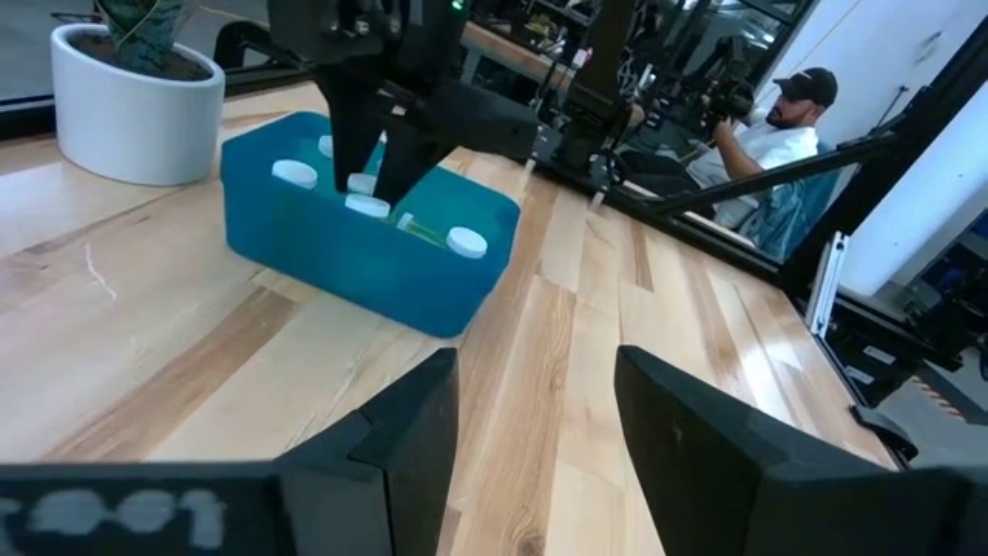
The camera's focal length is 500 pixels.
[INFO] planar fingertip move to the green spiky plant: 9.1 inches to the left, 4.0 inches up.
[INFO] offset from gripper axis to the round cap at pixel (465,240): 1.3 inches to the left, 1.2 inches down.
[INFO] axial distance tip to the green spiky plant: 9.7 inches.
